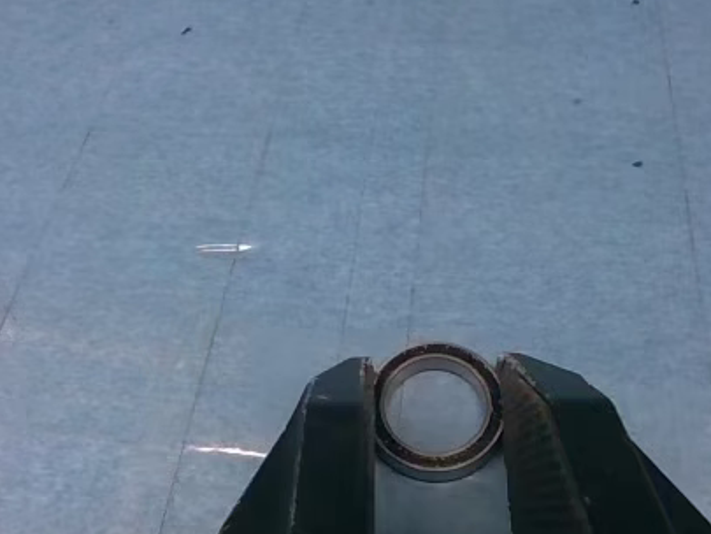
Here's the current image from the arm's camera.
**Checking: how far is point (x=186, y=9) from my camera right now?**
Maybe 169 millimeters.

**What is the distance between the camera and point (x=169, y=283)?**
125 millimeters from the camera.

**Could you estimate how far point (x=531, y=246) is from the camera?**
It's roughly 123 millimeters from the lens.

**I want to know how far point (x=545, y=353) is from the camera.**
Maybe 112 millimeters.

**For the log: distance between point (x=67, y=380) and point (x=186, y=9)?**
Approximately 98 millimeters.

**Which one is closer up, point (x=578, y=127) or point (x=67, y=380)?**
Point (x=67, y=380) is nearer the lens.

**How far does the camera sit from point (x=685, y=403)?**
Looks like 106 millimeters.

